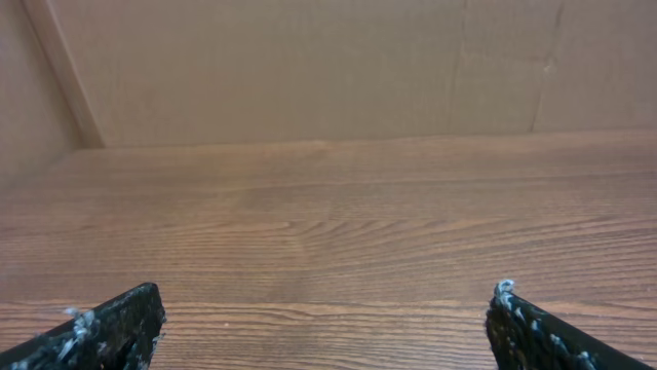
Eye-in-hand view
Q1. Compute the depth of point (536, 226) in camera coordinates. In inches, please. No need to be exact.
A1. Around 15 in.

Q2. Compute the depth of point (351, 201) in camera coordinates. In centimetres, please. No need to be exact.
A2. Depth: 44 cm.

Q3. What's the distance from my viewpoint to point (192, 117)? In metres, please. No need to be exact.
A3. Its depth is about 0.62 m.

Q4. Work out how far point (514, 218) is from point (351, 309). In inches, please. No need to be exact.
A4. I'd say 9 in.

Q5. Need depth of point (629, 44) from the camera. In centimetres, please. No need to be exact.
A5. The camera is 52 cm from point (629, 44).

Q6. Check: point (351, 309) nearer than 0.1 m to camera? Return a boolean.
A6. false

